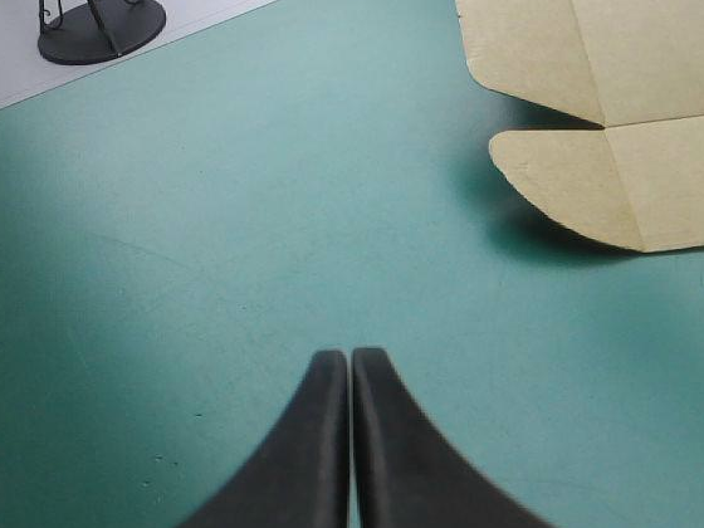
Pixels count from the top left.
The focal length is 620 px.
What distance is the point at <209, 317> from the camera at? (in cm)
Estimated at 41.2 cm.

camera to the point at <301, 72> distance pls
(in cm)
Approximately 58.9 cm.

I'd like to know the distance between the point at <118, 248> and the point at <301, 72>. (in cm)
Estimated: 24.8 cm.

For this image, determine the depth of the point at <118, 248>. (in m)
Its depth is about 0.464 m.

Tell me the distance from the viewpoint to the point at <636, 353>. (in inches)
The depth is 14.2 in.

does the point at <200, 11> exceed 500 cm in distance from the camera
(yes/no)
no

